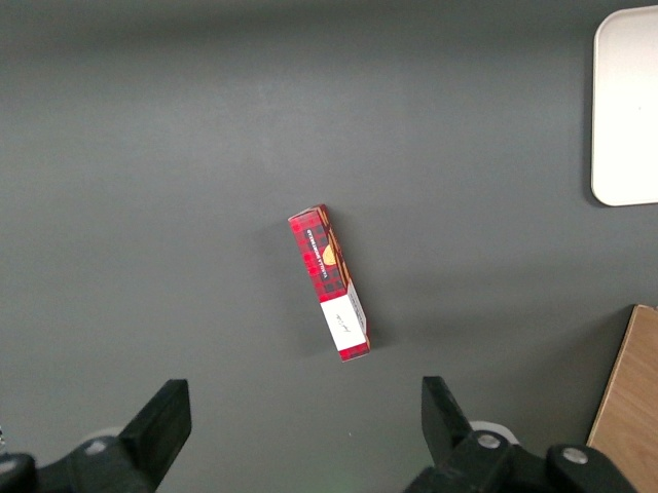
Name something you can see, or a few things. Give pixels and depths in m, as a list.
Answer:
- cookie box (329, 282): 0.541 m
- tray (628, 103): 0.566 m

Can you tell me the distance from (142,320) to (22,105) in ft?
1.274

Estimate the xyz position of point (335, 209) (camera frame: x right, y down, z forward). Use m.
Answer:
(0.006, -0.067, 0.621)

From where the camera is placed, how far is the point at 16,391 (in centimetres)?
71.4

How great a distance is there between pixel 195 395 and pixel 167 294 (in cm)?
18.7

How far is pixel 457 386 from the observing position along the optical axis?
0.660m

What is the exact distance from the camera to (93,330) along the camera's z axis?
0.684 meters

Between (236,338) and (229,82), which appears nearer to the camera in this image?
(229,82)

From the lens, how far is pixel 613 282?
0.614 m

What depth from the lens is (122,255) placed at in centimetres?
65.7

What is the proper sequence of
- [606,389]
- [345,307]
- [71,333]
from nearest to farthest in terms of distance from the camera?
[345,307]
[606,389]
[71,333]

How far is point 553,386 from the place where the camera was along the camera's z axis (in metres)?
0.649

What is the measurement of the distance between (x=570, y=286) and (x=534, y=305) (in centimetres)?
6.1

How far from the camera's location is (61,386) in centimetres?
70.7

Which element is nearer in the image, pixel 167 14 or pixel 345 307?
pixel 345 307

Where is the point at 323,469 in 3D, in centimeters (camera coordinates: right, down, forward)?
(-1.5, 38.7, 70.3)

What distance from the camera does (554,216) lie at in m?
0.601

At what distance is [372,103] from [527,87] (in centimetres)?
22.4
